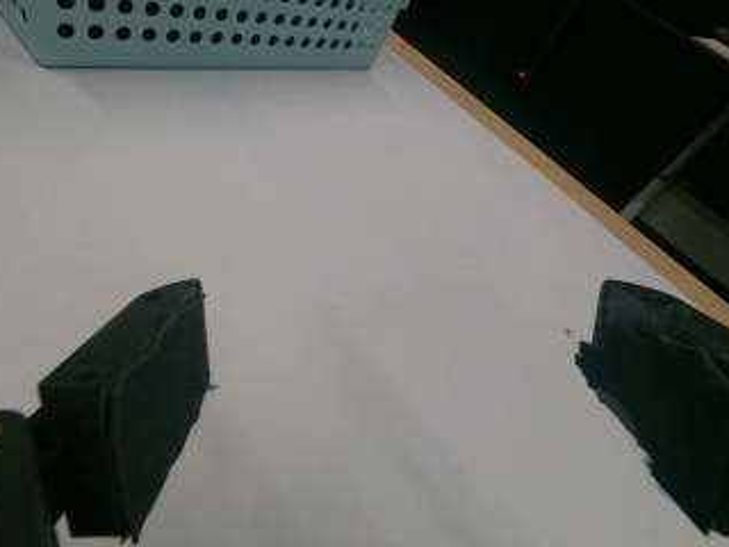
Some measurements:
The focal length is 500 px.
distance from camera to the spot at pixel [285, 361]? Roughly 8.0 in
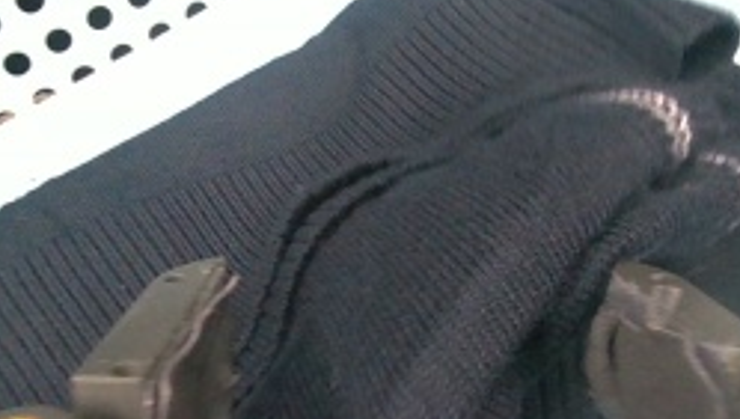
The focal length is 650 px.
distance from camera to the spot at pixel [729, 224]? Roughly 4.6 in
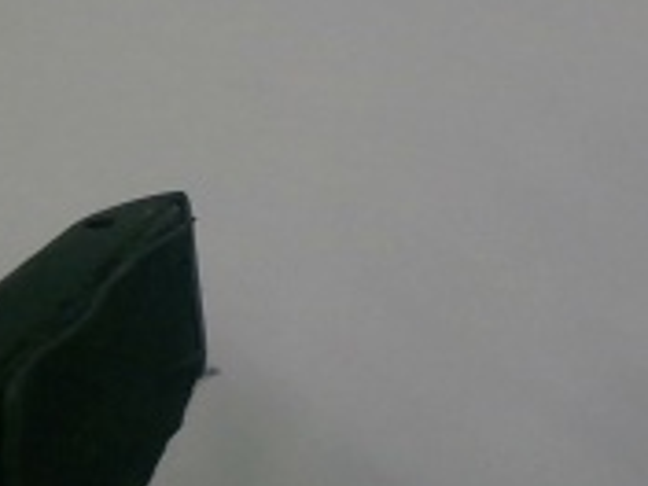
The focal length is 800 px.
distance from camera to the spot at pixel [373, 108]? Roughly 8.2 in
